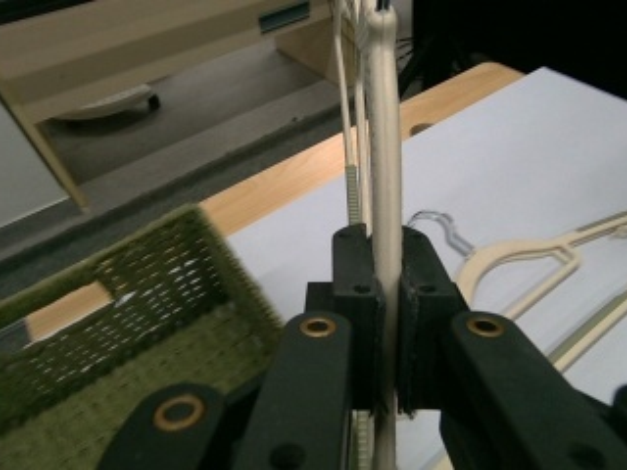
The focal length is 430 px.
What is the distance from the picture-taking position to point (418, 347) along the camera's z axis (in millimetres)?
80

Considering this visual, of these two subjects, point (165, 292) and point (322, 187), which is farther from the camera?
point (322, 187)

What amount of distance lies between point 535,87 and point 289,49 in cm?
164.1

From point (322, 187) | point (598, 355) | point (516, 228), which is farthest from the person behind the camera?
point (322, 187)

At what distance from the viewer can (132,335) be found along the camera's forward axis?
0.382 m

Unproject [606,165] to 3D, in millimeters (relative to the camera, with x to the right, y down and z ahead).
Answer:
(363, -86, 507)

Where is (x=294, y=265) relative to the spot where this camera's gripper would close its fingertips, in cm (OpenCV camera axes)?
(-3.3, 2.4, 33.2)

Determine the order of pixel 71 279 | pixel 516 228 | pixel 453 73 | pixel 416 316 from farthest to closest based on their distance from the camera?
pixel 453 73 → pixel 516 228 → pixel 71 279 → pixel 416 316

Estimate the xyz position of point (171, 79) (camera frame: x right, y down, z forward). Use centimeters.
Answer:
(-66.9, -73.7, 203.4)

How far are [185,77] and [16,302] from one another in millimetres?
1951

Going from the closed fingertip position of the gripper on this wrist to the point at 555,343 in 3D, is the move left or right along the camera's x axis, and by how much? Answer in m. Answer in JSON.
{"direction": "right", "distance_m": 0.197}

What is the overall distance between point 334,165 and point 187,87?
1620 millimetres

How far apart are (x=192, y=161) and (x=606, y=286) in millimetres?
1438

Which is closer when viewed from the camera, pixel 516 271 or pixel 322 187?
pixel 516 271

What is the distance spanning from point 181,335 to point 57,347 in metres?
0.096

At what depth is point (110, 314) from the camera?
352mm

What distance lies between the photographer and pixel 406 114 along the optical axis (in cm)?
65.0

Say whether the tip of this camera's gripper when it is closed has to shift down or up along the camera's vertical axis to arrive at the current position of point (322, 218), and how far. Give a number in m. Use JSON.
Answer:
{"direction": "up", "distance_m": 0.027}

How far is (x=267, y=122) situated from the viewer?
1724mm

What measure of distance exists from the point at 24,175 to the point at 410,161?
123.2cm

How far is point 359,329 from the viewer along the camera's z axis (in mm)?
80

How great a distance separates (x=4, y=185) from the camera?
1.271 m

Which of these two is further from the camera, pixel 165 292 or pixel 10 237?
pixel 10 237

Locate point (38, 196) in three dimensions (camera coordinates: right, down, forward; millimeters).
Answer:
(-852, -119, 1348)

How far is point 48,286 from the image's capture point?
1.000ft

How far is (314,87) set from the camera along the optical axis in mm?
1879

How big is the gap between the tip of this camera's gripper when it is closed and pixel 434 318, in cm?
3.6
